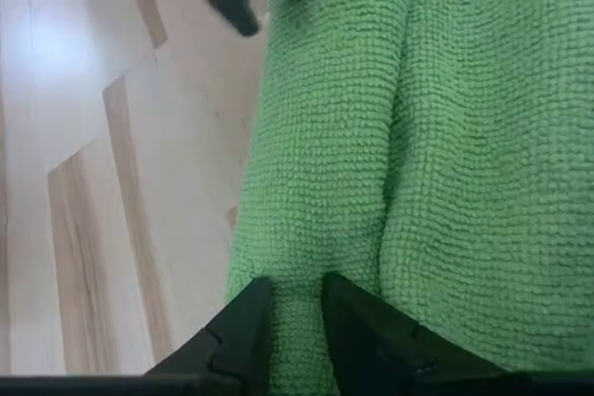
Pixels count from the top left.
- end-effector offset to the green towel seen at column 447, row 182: Right by 3.8 cm, then up by 2.9 cm, then forward by 0.4 cm.
